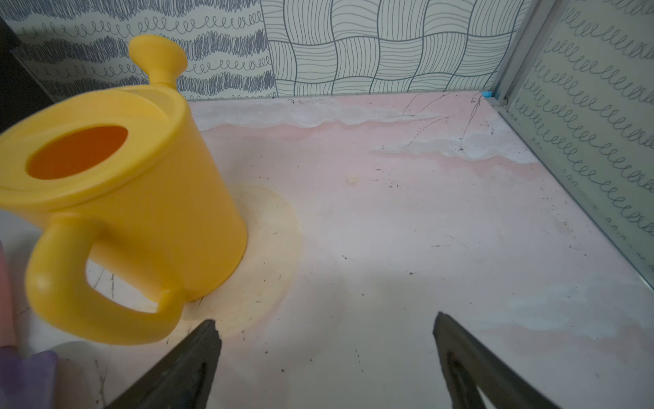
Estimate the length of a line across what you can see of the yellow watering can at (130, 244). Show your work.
Physical span ~ 14.4 cm
Opposite edges: (78, 95), (163, 337)
Apparent span = sqrt((163 - 78)**2 + (337 - 95)**2) = 256 px
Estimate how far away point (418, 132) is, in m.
0.309
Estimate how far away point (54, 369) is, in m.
0.145
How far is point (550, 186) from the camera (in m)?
0.243
